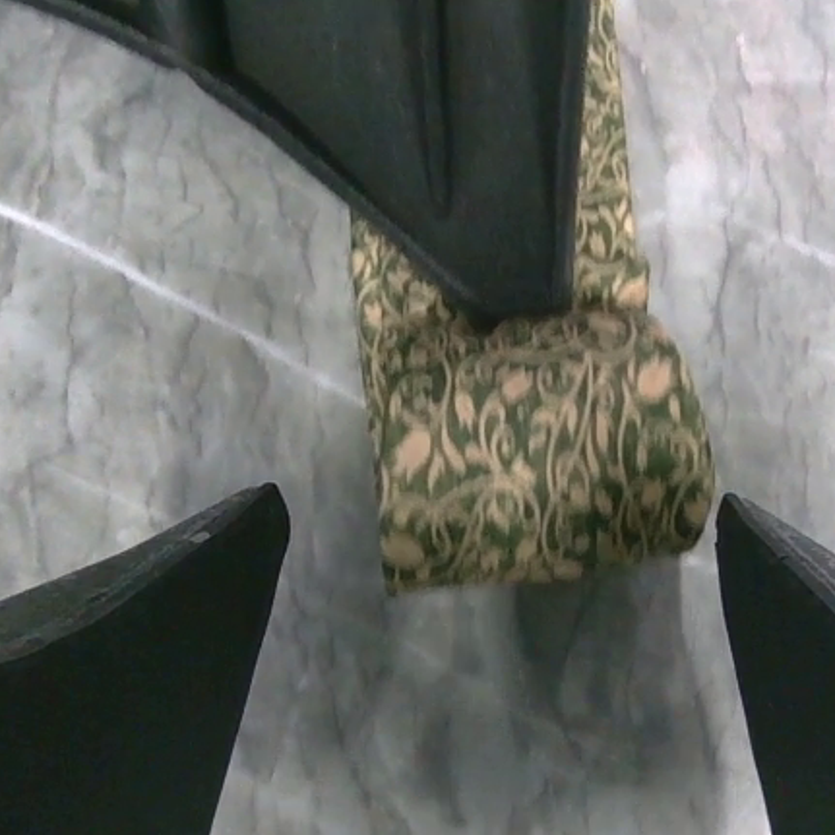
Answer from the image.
Seen from the wrist camera, the coil at (537, 458) is offset from the fingertips by 0.7 cm to the right.
The coil at (537, 458) is at a depth of 12.7 cm.
